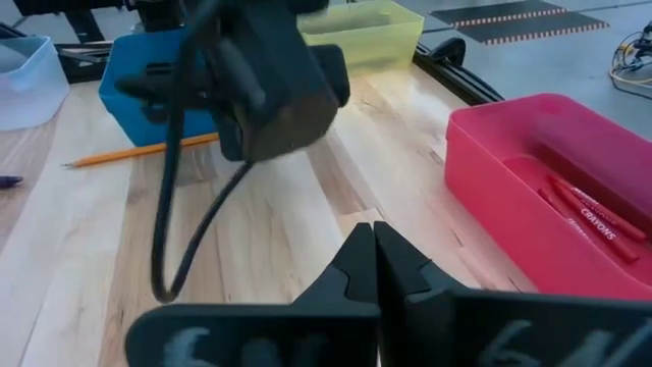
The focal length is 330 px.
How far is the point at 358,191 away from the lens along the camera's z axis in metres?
0.313

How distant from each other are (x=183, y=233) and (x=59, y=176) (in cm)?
16.6

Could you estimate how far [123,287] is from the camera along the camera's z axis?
0.237 meters

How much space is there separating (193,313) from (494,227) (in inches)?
10.51

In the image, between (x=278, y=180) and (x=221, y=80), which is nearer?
(x=221, y=80)

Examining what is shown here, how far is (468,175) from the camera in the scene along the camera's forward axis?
274 millimetres

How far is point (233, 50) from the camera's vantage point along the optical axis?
0.584 feet

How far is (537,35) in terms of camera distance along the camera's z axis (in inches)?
116.42

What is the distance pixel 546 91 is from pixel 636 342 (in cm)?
262.0

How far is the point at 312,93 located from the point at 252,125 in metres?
0.037

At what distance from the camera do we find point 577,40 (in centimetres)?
283.0

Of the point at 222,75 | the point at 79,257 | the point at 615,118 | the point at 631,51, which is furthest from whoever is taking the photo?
the point at 631,51

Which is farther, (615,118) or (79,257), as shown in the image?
(615,118)

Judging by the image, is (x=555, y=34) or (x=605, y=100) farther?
(x=555, y=34)

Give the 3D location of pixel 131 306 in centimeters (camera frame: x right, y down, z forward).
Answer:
(-13.8, 8.4, 22.7)

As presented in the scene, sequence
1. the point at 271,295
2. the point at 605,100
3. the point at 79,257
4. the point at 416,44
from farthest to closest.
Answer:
1. the point at 605,100
2. the point at 416,44
3. the point at 79,257
4. the point at 271,295

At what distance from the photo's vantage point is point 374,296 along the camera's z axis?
0.063m

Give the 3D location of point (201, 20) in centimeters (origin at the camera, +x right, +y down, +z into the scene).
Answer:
(-6.4, -8.0, 16.1)

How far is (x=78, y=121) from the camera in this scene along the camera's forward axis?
0.405m

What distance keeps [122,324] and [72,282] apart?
60 millimetres

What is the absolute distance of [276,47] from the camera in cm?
16.8

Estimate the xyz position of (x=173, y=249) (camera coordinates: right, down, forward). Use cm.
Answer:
(-12.6, 5.1, 26.3)

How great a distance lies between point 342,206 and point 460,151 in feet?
0.362
